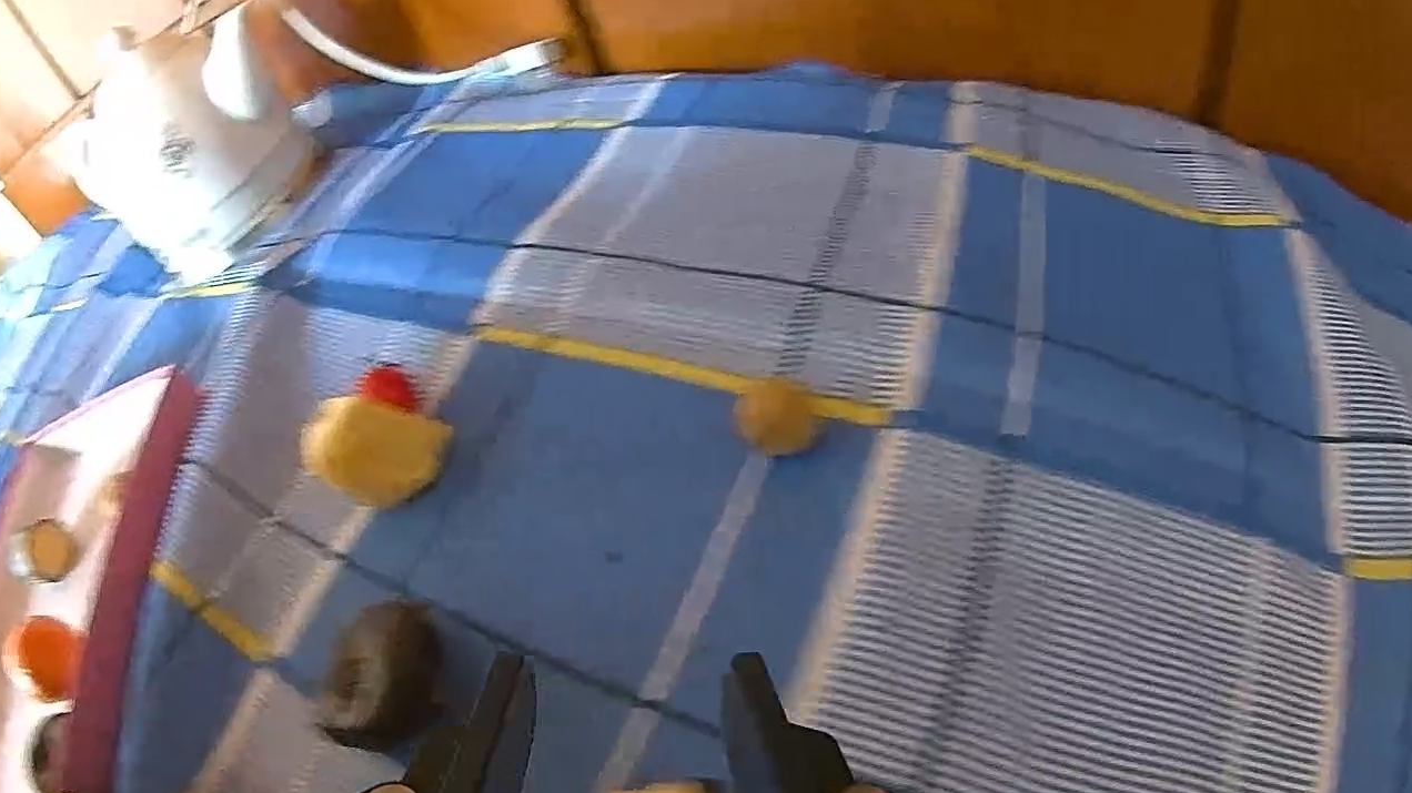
Hooking the red cherry tomato seen at (384,383) and towing it rightward across the picture would take it which way, away from the centre or toward the centre?
toward the centre
If every pixel's y were replaced by height minus y, which side would the yellow chunk seen at (377,453) land on, left or right?
left
If one arm comes in from the left edge of the photo and another from the right, which arm is nearer to the yellow chunk seen at (377,453), right or left?
left
